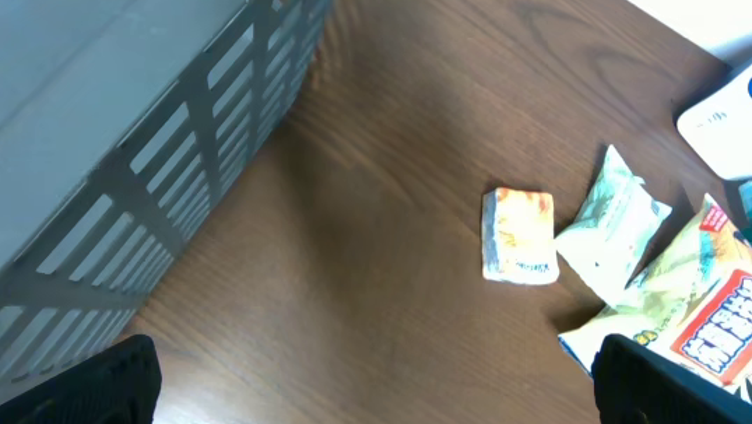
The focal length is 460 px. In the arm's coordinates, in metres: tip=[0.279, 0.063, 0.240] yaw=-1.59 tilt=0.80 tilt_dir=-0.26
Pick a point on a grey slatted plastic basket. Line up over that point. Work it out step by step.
Grey slatted plastic basket: pixel (125, 123)
Spot straight below the gripper: (287, 353)
Gap right in the image: about -0.051 m
Gap up in the image: about 0.043 m
Image right, in the arm's axes = (cos(yaw), sin(yaw)) = (cos(-1.59), sin(-1.59)) = (-0.019, -1.000)
Image up, in the arm's axes = (-sin(yaw), cos(yaw)) = (1.000, -0.019)
Move = gap right * image right + gap up * image up = -0.051 * (-0.019, -1.000) + 0.043 * (1.000, -0.019) = (0.044, 0.050) m
Target = tip + move = (0.279, 0.063) + (0.044, 0.050) = (0.323, 0.113) m
Length of the move = sqrt(0.044^2 + 0.050^2) = 0.067 m
Lined up to begin with (within 0.02 m)? 0.067 >= 0.02, so no
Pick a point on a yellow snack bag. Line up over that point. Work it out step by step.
Yellow snack bag: pixel (706, 307)
Spot straight below the gripper: (287, 353)
Gap right in the image: about 0.309 m
Gap up in the image: about 0.035 m
Image right, in the arm's axes = (cos(yaw), sin(yaw)) = (cos(-1.59), sin(-1.59)) = (-0.019, -1.000)
Image up, in the arm's axes = (-sin(yaw), cos(yaw)) = (1.000, -0.019)
Move = gap right * image right + gap up * image up = 0.309 * (-0.019, -1.000) + 0.035 * (1.000, -0.019) = (0.029, -0.310) m
Target = tip + move = (0.279, 0.063) + (0.029, -0.310) = (0.308, -0.247) m
Length of the move = sqrt(0.029^2 + (-0.310)^2) = 0.311 m
Lined up to begin with (within 0.02 m)? 0.311 >= 0.02, so no
